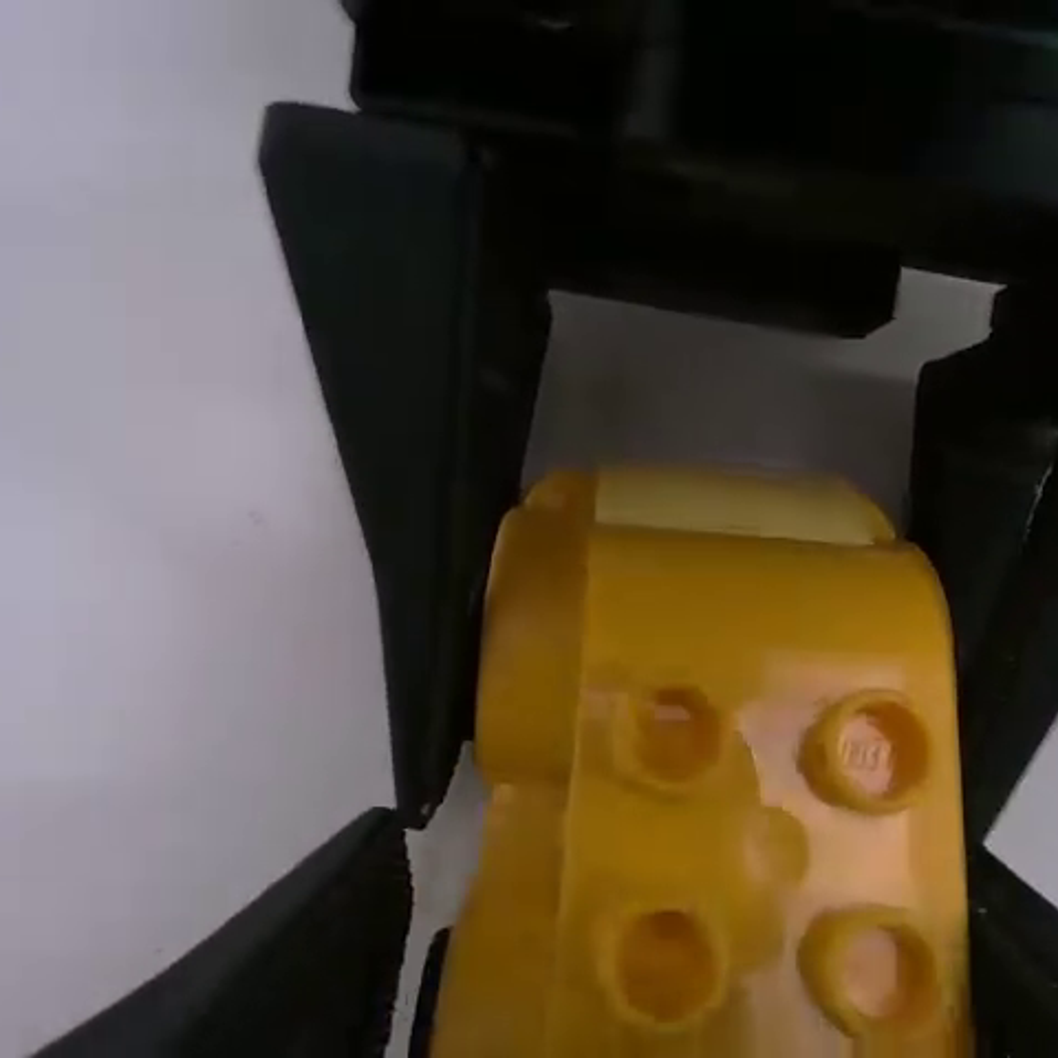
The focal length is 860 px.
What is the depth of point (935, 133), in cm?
7.4
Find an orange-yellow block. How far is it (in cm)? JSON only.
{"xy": [719, 871], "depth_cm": 6.9}
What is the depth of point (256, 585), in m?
0.129
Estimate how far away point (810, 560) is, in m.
0.083
